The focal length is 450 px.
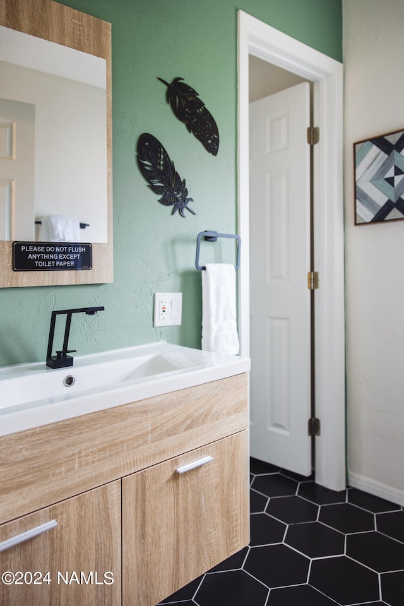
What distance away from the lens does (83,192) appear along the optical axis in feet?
4.81

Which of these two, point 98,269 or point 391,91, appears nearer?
point 98,269

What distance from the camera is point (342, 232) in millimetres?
2381

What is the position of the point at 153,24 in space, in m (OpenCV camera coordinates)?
(-0.18, -1.00, 1.63)

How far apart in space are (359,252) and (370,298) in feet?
0.80

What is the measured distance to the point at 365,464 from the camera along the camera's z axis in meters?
2.35

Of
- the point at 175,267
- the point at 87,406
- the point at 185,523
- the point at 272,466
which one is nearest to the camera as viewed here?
the point at 87,406

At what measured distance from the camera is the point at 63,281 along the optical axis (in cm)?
143

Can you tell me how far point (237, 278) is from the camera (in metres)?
1.94

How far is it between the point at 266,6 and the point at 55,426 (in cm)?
198

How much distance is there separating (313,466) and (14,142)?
7.18 ft

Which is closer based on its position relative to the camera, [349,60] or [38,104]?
[38,104]

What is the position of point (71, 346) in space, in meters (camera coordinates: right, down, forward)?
(-0.43, 0.14, 1.48)

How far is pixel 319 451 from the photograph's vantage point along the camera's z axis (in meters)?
2.44

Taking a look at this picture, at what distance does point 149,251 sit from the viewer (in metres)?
1.67

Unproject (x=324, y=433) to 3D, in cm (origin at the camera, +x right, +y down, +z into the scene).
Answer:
(65, 69, 241)

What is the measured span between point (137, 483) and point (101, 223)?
824 millimetres

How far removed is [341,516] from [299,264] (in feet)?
4.14

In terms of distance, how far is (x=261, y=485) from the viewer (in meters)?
2.39

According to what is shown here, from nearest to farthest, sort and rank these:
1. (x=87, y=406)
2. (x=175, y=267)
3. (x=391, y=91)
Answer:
(x=87, y=406) → (x=175, y=267) → (x=391, y=91)

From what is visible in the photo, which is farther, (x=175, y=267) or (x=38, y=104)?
(x=175, y=267)

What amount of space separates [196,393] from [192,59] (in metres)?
1.29

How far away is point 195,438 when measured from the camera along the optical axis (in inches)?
51.3
